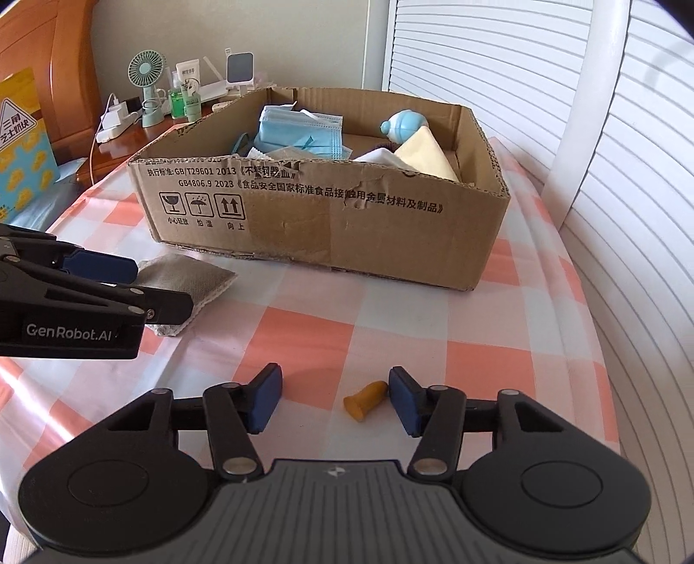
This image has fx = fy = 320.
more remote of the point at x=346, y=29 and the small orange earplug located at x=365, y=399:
point at x=346, y=29
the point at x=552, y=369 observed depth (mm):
165
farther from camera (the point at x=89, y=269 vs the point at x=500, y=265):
point at x=500, y=265
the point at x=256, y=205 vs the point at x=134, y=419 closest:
point at x=134, y=419
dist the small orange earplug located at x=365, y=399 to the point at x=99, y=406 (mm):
153
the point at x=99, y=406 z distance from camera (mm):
143
